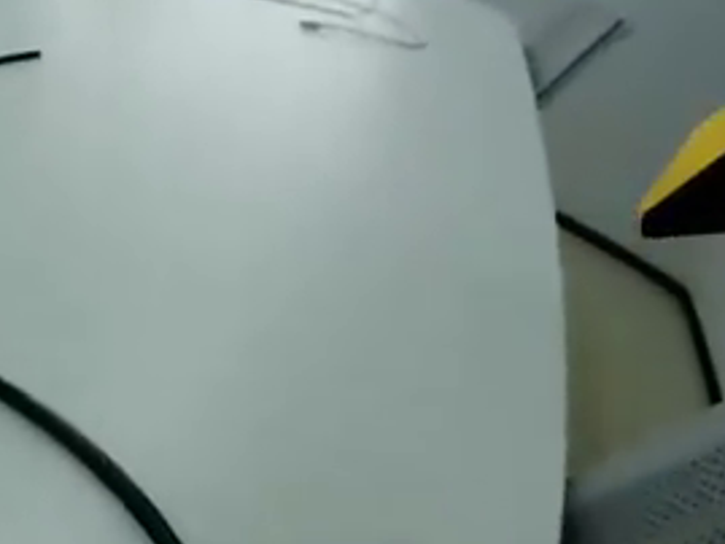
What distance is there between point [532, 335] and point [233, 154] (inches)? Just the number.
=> 7.1
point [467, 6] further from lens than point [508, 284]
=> Yes.
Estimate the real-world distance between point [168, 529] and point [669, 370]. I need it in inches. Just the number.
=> 81.8
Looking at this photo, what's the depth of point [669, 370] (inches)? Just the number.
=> 72.0
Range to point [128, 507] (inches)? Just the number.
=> 5.1
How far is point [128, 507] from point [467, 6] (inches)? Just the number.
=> 57.7
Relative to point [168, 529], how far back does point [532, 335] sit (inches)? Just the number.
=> 5.2
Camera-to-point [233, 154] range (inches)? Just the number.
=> 12.0
